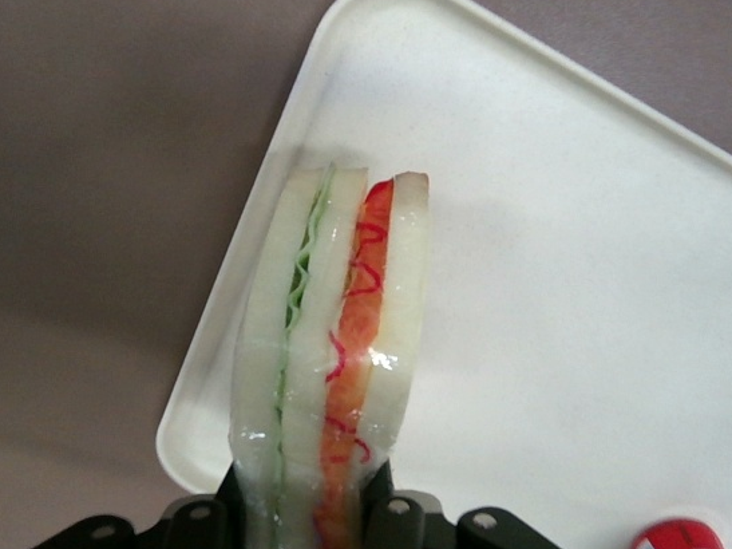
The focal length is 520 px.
**Question:** Could you figure out which of the sandwich at x=331, y=340 and the cream tray at x=592, y=300 is farther away?
**Answer:** cream tray

**Question:** How far apart, point to point, are the cream tray at x=592, y=300 and the point at x=700, y=2, in mm? Digits only.
**Answer:** 126

**Question:** Compared with the point at x=371, y=429, is the point at x=700, y=2 closer to the camera?
**Answer:** No

**Question:** What's the depth of the point at x=588, y=259 in this frame, in mm? Digits only.
**Answer:** 233

**Question:** please estimate depth for the point at x=50, y=348
(Unit: mm) Digits only.
**Answer:** 267

**Question:** Estimate the real-world distance between the sandwich at x=331, y=340 and the point at x=588, y=259. (Unit: mm) Digits only.
**Answer:** 156

